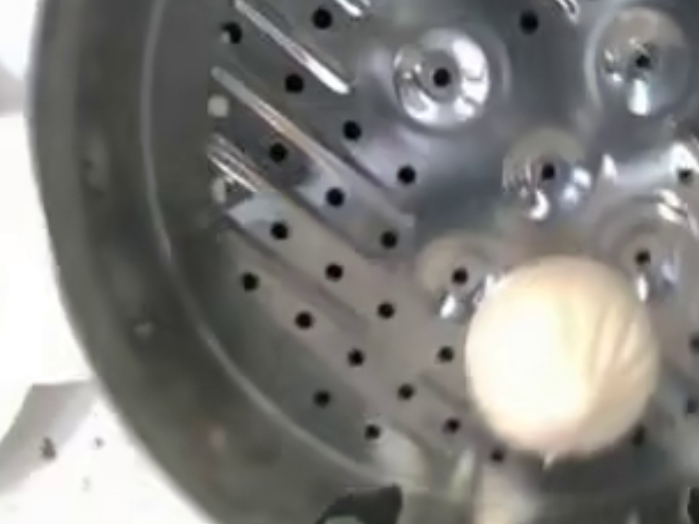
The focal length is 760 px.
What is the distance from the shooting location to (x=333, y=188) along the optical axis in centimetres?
28.7

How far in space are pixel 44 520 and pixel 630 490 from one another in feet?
1.232

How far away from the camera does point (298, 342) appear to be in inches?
12.00

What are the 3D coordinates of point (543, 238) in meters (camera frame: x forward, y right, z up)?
(0.287, 0.075, 0.009)

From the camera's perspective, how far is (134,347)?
252 millimetres

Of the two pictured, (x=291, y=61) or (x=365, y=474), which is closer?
(x=291, y=61)

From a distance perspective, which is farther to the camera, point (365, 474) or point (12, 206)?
point (365, 474)

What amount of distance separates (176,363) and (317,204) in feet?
0.245

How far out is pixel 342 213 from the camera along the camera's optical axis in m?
0.289

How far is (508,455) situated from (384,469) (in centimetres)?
5.3

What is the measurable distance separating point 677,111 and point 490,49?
0.074 m

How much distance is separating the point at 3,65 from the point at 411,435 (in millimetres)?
280

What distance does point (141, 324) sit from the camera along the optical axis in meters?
0.262

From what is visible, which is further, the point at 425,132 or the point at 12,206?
the point at 425,132

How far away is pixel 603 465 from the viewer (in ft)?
0.976

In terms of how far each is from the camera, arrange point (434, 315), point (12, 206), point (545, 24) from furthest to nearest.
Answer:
point (434, 315)
point (545, 24)
point (12, 206)

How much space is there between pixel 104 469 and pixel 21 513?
0.060m

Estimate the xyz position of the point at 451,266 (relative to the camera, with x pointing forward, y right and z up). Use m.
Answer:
(0.293, 0.040, -0.002)

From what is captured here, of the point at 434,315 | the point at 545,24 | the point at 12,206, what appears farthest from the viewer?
the point at 434,315

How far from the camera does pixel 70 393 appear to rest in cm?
48.0

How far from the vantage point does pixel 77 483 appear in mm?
496

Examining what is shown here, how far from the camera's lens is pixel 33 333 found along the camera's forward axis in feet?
0.829

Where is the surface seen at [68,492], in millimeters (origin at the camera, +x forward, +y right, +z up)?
(499, -169, -143)
